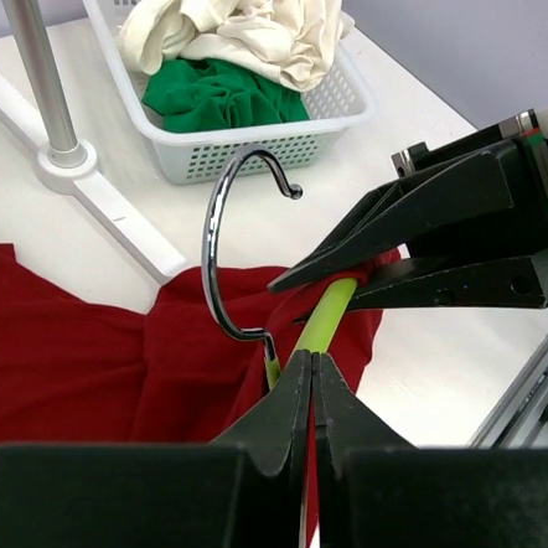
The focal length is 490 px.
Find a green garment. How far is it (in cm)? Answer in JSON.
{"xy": [211, 93], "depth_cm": 46.9}
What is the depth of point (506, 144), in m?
0.166
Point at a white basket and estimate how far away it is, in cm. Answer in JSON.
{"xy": [340, 102], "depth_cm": 56.9}
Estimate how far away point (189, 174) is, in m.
0.512
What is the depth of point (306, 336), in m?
0.181
